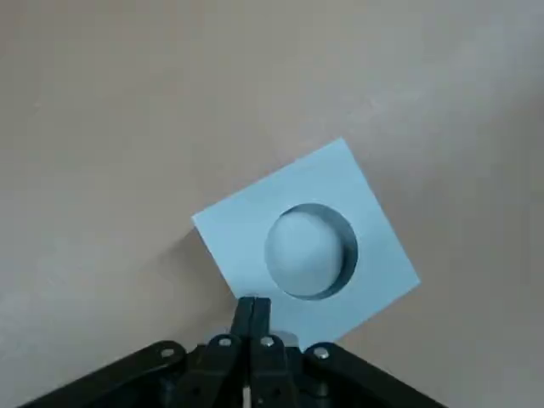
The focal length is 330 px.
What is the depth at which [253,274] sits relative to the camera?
0.534ft

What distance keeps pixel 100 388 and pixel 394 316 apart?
0.738ft

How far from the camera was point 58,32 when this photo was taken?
0.763 ft

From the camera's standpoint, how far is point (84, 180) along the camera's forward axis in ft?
0.75

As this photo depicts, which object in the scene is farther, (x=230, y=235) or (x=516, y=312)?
(x=516, y=312)

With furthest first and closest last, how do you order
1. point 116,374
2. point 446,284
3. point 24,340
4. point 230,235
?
point 446,284 > point 24,340 > point 230,235 > point 116,374

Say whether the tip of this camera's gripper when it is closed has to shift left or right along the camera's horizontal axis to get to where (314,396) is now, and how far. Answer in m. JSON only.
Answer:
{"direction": "right", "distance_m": 0.021}

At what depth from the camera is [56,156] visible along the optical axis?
0.746ft

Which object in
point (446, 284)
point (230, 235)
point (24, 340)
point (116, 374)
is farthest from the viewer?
point (446, 284)

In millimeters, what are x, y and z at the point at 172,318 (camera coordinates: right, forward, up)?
(-72, 232, -78)

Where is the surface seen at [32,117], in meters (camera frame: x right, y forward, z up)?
(-0.167, 0.226, 0.063)

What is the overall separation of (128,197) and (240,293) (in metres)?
0.12

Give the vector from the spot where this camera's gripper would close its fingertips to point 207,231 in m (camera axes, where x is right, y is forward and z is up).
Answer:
(-0.024, 0.004, 0.040)

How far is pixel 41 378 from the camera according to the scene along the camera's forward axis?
8.53 inches

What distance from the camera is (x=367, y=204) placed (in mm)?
177

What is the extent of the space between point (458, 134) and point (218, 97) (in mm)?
202

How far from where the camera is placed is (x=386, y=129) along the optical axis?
267mm

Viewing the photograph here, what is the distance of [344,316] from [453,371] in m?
0.16

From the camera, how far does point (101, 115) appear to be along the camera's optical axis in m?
0.23

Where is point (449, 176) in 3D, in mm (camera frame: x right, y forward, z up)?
(146, 273, 27)

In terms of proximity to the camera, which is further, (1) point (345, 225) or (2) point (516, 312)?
(2) point (516, 312)

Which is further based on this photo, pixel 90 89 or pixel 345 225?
pixel 90 89

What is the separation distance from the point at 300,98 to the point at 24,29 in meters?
0.20

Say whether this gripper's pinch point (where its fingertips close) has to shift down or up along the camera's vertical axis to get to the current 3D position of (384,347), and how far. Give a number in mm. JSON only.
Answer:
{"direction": "down", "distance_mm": 57}

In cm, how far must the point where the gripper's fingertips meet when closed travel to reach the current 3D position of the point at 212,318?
9.2

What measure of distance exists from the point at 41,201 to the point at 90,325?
92mm

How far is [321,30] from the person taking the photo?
0.866ft
